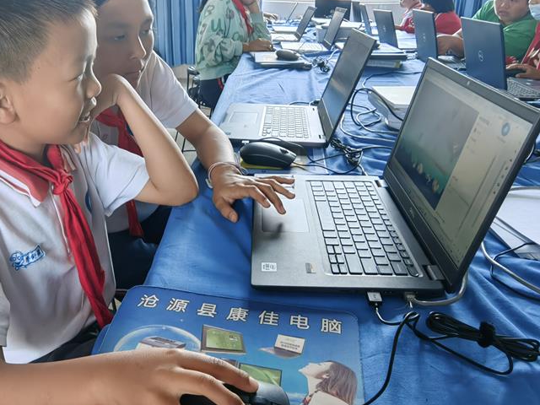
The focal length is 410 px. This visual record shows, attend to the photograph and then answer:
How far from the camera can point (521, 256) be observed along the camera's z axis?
661 mm

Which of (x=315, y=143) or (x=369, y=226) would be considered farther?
(x=315, y=143)

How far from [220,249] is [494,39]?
1.29 m

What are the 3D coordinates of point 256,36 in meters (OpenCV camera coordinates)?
(-0.10, -1.23, 3.01)

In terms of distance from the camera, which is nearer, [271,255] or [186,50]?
[271,255]

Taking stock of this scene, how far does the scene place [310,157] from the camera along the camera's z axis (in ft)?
3.46

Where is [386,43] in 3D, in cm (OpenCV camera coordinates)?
(76, -105, 271)

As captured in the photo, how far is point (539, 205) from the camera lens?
77cm

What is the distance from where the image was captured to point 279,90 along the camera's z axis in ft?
5.51

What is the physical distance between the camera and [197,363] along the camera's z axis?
397 mm

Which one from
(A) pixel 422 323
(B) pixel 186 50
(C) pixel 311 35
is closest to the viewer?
(A) pixel 422 323

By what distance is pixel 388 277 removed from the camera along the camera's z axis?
0.57 meters

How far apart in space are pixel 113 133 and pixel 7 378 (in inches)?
27.6

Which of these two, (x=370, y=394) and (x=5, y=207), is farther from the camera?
(x=5, y=207)

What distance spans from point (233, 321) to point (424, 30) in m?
2.11

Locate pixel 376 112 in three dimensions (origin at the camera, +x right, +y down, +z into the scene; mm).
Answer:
(357, -302, 1380)

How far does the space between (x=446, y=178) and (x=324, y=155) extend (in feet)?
1.55

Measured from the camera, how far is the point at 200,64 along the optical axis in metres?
2.65

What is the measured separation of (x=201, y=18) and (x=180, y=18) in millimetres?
2084

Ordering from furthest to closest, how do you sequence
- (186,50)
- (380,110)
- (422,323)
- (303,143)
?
(186,50), (380,110), (303,143), (422,323)

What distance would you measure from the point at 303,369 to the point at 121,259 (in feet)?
2.27

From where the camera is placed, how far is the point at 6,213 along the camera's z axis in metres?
0.57

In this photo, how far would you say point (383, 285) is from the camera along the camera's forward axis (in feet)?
1.81
